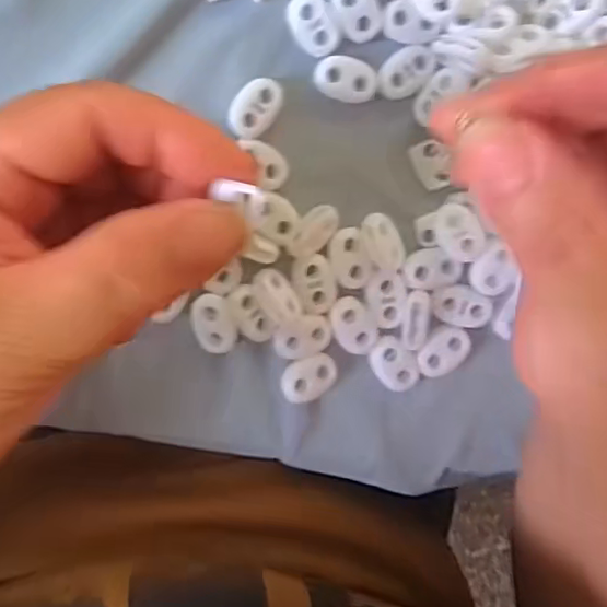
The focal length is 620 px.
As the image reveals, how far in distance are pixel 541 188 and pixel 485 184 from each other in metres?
0.011

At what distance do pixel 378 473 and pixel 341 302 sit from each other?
0.073m

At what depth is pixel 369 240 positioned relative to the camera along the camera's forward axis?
0.234 metres

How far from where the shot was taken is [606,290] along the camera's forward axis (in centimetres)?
14.7

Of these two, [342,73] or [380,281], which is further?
[380,281]

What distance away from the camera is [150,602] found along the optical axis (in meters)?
0.221

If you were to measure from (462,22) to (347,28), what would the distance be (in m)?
0.040

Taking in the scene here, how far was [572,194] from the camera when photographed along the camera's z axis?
0.471 feet

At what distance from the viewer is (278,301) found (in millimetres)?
226

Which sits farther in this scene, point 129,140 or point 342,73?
point 342,73

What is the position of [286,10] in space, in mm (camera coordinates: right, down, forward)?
(-6, -102, 205)

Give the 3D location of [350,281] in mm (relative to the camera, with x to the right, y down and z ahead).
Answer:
(15, -10, 238)

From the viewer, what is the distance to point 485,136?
0.470 ft

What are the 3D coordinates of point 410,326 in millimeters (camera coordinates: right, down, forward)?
(37, 6, 247)

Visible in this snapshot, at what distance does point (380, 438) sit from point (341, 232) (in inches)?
3.30

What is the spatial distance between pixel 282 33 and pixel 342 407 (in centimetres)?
14.1

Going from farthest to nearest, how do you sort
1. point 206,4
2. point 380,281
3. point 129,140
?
1. point 380,281
2. point 206,4
3. point 129,140

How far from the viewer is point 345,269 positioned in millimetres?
235

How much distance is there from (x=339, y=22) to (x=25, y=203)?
0.442 feet

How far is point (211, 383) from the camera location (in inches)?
9.35

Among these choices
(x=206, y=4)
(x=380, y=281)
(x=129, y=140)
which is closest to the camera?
(x=129, y=140)

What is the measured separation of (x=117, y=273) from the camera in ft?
0.405
